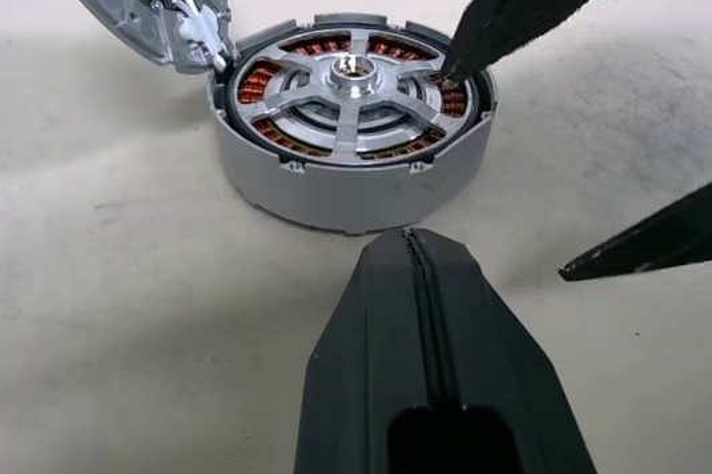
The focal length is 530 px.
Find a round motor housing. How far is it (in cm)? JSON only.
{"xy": [346, 136], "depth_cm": 15.5}
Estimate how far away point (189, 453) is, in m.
0.116
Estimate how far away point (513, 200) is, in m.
0.177
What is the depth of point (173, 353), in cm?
13.3
